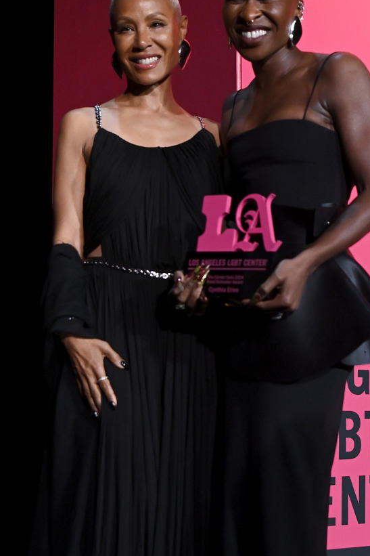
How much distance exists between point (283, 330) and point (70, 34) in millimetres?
1982

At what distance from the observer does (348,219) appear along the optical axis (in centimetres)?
212

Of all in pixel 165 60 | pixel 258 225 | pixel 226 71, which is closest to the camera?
pixel 258 225

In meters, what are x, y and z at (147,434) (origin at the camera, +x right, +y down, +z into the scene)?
(-0.08, 0.34, 2.34)

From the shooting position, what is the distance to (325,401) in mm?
2184

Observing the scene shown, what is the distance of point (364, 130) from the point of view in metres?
2.18

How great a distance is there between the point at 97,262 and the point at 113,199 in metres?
0.15

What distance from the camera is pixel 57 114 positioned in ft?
12.4

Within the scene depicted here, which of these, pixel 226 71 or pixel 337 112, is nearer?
pixel 337 112

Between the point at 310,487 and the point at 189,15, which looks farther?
the point at 189,15

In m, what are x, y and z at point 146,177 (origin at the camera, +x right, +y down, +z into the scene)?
(-0.09, -0.22, 2.41)

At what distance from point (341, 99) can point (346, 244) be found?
0.30m

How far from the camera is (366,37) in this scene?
130 inches

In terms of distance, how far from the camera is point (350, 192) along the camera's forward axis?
7.48 ft

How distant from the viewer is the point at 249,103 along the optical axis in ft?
7.85

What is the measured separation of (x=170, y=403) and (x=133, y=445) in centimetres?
12

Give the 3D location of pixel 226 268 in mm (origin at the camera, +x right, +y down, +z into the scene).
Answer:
(80, -18, 2043)

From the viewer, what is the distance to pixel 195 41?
313 centimetres

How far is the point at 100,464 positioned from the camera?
7.56 feet

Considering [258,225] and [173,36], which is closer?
[258,225]

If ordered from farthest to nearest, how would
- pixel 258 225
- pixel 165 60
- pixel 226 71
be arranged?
pixel 226 71 > pixel 165 60 > pixel 258 225

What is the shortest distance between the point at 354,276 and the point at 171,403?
496mm

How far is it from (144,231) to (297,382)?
0.51 m
